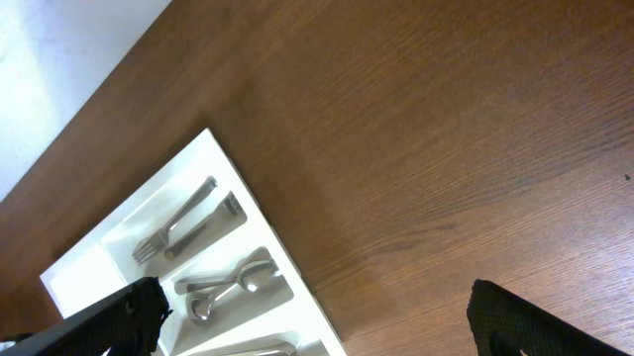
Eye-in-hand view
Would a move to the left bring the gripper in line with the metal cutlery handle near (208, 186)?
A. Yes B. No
A
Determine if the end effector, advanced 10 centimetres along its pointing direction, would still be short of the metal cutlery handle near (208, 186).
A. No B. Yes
B
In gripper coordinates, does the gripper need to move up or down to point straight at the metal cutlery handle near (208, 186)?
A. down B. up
A
